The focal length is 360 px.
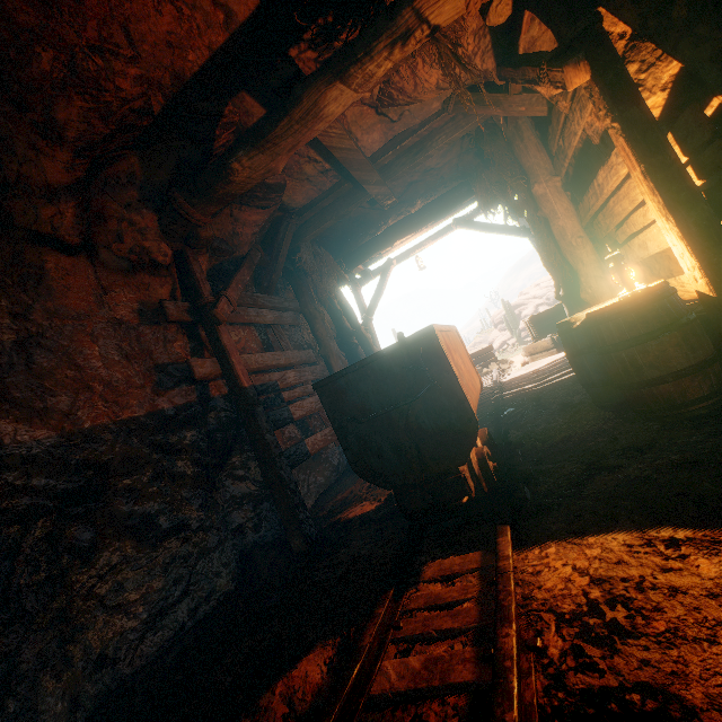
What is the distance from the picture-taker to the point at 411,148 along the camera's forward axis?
5445 mm

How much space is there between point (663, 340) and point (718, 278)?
0.51 m

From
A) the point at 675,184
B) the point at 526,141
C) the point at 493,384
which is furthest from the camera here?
the point at 493,384

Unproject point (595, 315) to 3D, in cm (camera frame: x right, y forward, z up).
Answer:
(199, 307, 39)

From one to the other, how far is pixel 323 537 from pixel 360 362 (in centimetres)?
242

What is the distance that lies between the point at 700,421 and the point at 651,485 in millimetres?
1293

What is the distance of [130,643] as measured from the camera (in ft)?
10.0

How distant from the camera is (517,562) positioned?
198 cm

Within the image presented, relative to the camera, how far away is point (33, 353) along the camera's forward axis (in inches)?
118

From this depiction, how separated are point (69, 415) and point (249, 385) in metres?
1.63

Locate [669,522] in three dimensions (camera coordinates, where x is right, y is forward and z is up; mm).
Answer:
(1451, 1697, -761)

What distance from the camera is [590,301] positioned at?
5.04 m

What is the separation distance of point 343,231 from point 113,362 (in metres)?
5.03

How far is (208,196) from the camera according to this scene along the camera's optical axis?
365 cm

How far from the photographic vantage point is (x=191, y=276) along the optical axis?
13.7ft

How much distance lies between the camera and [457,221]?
9.64m

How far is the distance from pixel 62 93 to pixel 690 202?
461cm

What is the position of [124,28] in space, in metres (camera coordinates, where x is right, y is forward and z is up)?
(-1.74, 2.65, 2.44)

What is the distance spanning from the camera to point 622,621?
1315 millimetres

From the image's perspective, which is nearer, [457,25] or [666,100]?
[666,100]

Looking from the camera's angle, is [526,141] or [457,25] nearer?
[457,25]

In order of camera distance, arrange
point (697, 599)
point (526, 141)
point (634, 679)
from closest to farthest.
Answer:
point (634, 679) < point (697, 599) < point (526, 141)

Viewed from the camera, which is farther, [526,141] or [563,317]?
[563,317]
